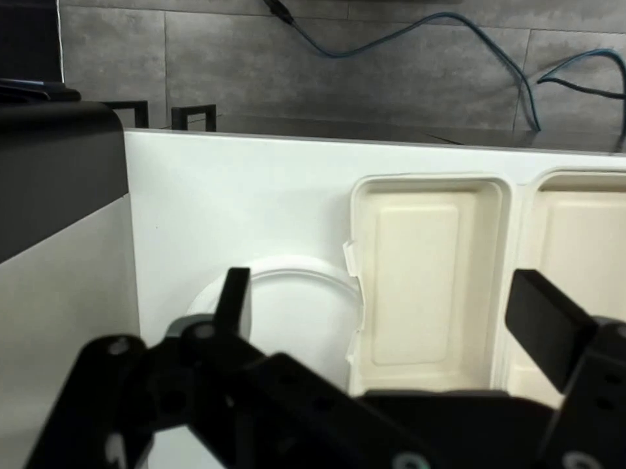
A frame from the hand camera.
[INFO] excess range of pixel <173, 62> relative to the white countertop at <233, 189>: 780 mm
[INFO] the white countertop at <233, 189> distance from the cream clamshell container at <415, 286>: 201 mm
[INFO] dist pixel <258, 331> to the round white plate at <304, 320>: 49 mm
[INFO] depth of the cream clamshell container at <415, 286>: 476 mm
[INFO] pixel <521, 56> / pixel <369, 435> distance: 1359 mm
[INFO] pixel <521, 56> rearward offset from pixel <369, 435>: 1163 mm
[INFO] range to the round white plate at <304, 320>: 487 mm
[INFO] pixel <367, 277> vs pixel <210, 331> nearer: Pixel <210, 331>
